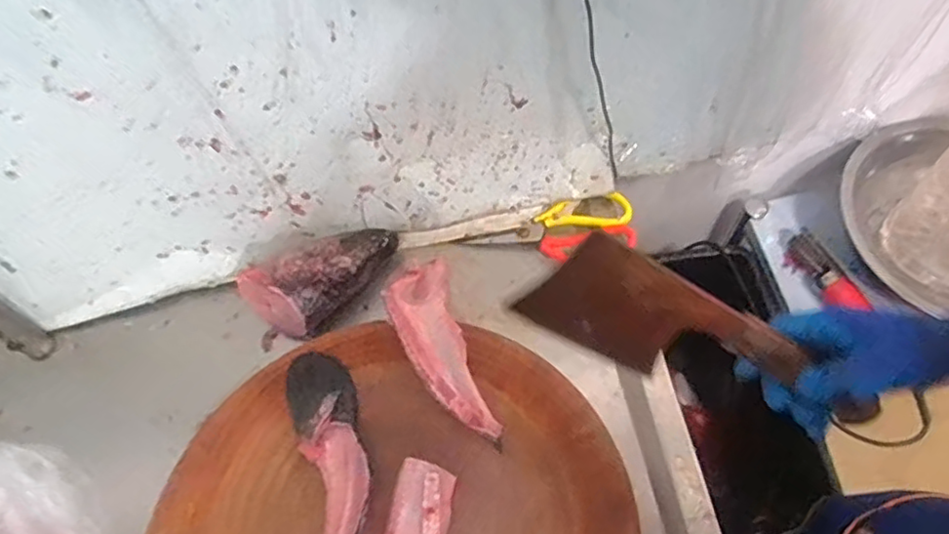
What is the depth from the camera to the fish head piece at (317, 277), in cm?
68.1
